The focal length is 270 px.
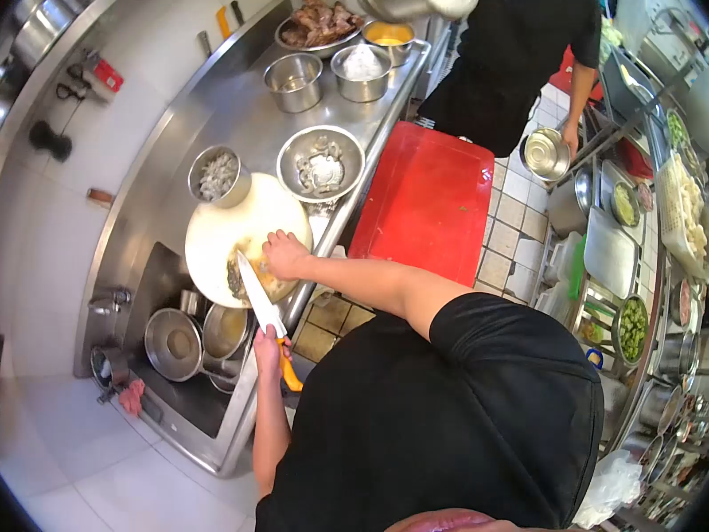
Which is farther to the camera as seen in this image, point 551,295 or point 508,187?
point 508,187

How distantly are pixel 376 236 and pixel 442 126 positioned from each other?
0.632 m

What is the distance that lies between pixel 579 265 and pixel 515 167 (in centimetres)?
82.8

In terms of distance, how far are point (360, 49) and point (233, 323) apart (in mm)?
1067

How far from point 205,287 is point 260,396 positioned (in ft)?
1.081

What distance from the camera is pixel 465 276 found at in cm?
95.2

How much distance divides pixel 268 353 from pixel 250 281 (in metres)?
0.190

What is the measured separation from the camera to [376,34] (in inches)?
29.14

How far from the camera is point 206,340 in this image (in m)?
0.946

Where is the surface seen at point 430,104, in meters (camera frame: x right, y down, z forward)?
(0.328, -0.690, 0.994)

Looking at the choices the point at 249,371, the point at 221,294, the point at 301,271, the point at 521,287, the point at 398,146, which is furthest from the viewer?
the point at 521,287

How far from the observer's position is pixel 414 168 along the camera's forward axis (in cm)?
99.6

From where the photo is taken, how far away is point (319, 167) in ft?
2.471

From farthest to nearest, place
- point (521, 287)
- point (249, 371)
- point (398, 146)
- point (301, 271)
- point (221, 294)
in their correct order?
point (521, 287)
point (398, 146)
point (249, 371)
point (221, 294)
point (301, 271)

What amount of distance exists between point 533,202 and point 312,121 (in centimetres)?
147.3

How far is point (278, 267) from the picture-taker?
1.855ft

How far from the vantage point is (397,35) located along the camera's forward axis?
2.429 ft

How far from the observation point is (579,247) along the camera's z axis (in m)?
1.060

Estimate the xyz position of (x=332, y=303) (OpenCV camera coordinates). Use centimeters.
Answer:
(-11.8, 20.5, 148.8)

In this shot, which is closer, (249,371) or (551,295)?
(249,371)

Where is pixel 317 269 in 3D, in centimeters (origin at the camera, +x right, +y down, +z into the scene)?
(-7.0, 0.7, 51.0)

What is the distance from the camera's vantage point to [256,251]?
664mm

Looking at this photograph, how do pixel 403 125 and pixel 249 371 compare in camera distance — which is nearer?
pixel 249 371
